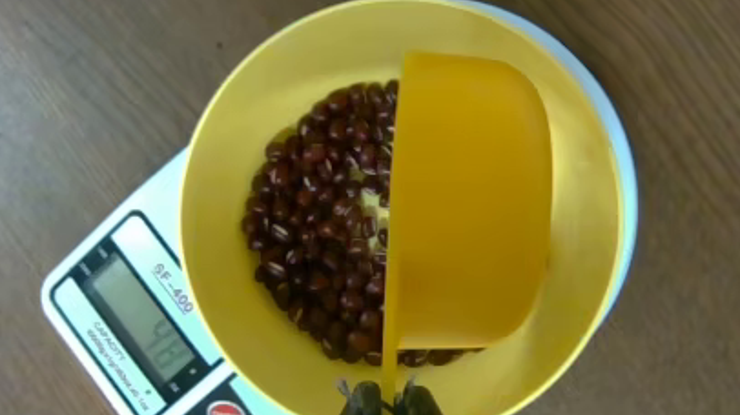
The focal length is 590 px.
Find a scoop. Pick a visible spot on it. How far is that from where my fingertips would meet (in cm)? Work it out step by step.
Where the fingertips would meet: pixel (398, 414), depth ~ 9.5 cm
Scoop: pixel (471, 150), depth ~ 10.4 cm
Forward = object depth - fingertip depth = 10.4 - 9.5 = 0.9 cm
Right of the fingertips ~ 1.3 cm
Down from the fingertips ~ -4.3 cm
Total distance = sqrt(forward**2 + right**2 + down**2) = sqrt(0.9**2 + 1.3**2 + (-4.3)**2) = 4.6 cm
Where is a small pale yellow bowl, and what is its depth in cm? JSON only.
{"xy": [341, 46], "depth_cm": 17.6}
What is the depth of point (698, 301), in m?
0.230
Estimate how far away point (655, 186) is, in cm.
23.4
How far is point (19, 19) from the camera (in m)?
0.264
